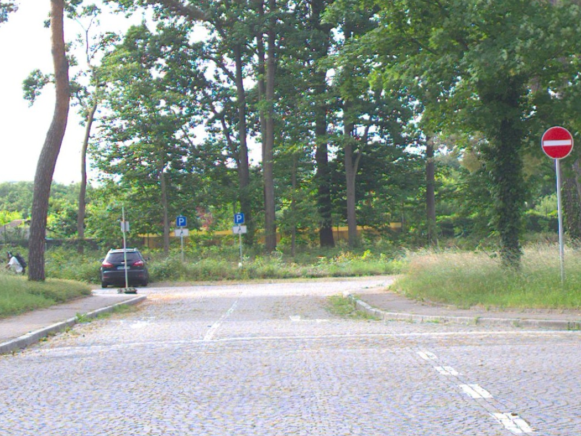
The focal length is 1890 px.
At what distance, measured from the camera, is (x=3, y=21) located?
200ft

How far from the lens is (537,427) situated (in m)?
14.6

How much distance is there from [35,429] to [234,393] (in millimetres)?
3380

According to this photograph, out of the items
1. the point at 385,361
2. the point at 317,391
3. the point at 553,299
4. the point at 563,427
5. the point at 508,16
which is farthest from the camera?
the point at 508,16

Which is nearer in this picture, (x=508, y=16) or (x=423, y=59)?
(x=508, y=16)

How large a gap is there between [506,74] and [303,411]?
20856 mm

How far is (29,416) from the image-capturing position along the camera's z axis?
16666mm

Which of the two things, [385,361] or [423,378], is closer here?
[423,378]

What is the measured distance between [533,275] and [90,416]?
22.0 meters

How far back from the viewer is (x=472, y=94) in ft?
135

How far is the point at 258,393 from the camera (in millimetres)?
18244

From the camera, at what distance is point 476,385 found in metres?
18.6

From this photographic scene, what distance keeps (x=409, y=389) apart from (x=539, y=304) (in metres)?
17.1

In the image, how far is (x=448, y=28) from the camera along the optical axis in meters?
40.3

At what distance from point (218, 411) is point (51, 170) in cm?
3991

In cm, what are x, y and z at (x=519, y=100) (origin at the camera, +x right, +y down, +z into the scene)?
(480, -243, 3968)

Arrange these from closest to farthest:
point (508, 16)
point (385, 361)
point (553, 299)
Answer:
1. point (385, 361)
2. point (553, 299)
3. point (508, 16)

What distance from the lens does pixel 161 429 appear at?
49.6 feet

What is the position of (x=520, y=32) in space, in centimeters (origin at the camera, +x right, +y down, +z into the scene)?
(450, -359, 3710)

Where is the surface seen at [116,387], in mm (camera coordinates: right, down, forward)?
(-1789, 1734, 19506)

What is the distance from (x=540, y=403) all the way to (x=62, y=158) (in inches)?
1590

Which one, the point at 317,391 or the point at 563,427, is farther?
the point at 317,391

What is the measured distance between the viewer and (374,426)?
14.9m
